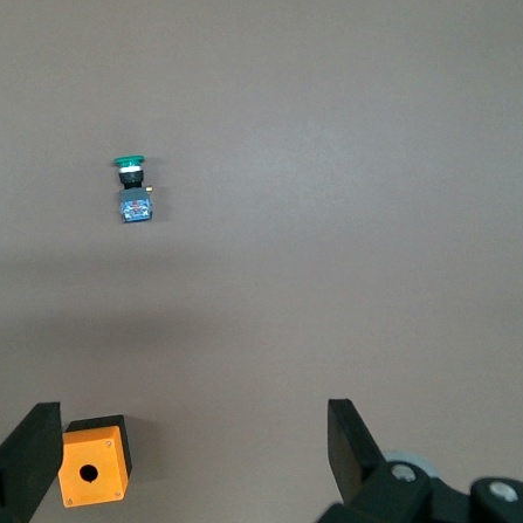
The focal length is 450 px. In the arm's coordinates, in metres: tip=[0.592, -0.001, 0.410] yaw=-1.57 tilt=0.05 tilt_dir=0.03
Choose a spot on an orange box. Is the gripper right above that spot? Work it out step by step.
Orange box: at (96, 467)
Spot straight below the gripper: (214, 269)
Error right in the picture: about -0.142 m
Error up in the picture: about -0.228 m
Picture right, in the arm's axes = (cos(yaw), sin(yaw)) = (cos(-1.57), sin(-1.57)) = (0.001, -1.000)
Picture up, in the arm's axes = (-sin(yaw), cos(yaw)) = (1.000, 0.001)
Move = error right * picture right + error up * picture up = -0.142 * (0.001, -1.000) + (-0.228) * (1.000, 0.001) = (-0.228, 0.142) m
New position = tip + move = (0.592, -0.001) + (-0.228, 0.142) = (0.364, 0.141) m
Length of the move = sqrt((-0.228)^2 + 0.142^2) = 0.269 m
Lined up (within 0.02 m)? 0.269 >= 0.02, so no
